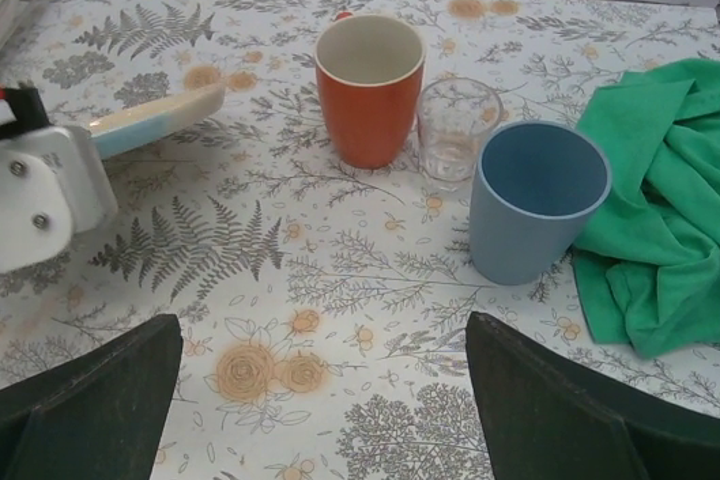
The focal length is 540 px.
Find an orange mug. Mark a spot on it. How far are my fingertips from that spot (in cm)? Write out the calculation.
Where the fingertips would meet: pixel (322, 326), depth ≈ 14.9 cm
Orange mug: pixel (369, 89), depth ≈ 36.9 cm
Ahead = object depth - fingertip depth = 36.9 - 14.9 = 22.0 cm
Right of the fingertips ≈ 3.1 cm
Down from the fingertips ≈ -13.6 cm
Distance = √(ahead² + right² + down²) = √(22.0² + 3.1² + (-13.6)²) = 26.0 cm
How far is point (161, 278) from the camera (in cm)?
41.8
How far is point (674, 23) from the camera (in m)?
0.54
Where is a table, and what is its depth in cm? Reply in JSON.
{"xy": [320, 327], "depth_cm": 38.8}
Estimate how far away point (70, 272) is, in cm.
42.5
